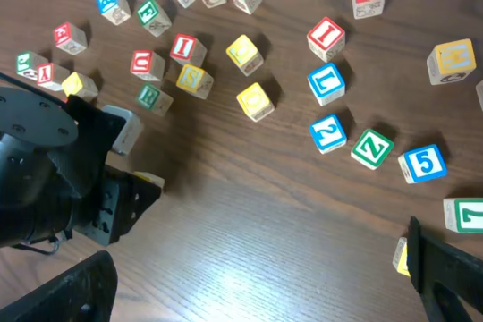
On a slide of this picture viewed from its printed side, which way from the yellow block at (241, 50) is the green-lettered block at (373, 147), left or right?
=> right
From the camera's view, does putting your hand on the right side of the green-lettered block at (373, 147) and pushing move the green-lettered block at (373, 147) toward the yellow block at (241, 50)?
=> yes
